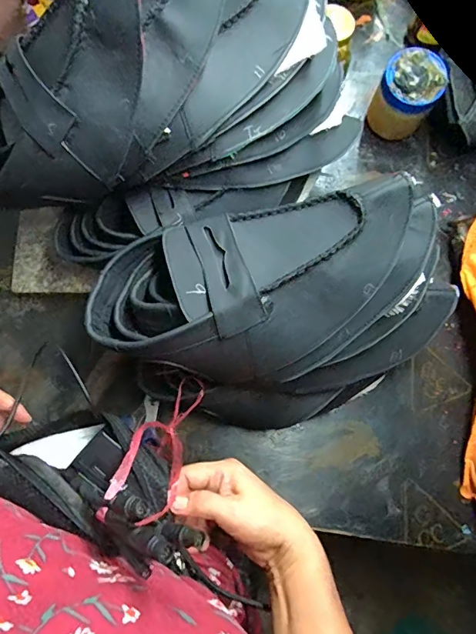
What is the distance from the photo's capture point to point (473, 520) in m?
0.494

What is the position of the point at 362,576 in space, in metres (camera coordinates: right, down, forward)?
(0.378, 0.790, 1.314)

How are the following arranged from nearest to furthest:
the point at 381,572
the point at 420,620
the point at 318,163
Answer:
1. the point at 318,163
2. the point at 420,620
3. the point at 381,572

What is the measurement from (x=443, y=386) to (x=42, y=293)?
50.7cm

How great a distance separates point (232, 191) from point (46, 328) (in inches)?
11.11

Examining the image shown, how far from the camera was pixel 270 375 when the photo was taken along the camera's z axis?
14.66 inches

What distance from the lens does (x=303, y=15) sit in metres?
0.391

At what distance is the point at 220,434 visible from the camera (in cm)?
50.8

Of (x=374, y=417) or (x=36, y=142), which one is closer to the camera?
(x=36, y=142)

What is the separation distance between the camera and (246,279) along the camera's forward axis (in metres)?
0.340

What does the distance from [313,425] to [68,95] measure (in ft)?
1.360

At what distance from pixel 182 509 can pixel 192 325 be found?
150 millimetres

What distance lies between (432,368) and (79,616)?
463mm

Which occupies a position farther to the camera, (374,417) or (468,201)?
(468,201)

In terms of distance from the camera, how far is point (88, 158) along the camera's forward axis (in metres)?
0.369

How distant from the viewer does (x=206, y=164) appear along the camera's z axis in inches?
16.23

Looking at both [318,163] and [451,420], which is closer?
[318,163]

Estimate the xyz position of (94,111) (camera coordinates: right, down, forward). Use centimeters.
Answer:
(-11.6, -16.6, 34.9)

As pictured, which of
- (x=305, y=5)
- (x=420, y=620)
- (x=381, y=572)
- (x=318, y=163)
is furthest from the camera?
(x=381, y=572)

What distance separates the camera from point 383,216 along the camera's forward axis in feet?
1.131

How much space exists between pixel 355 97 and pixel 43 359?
55.3cm

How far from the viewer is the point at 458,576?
3.918ft

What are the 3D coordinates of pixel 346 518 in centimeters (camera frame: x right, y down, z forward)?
(12.2, 22.6, 48.6)
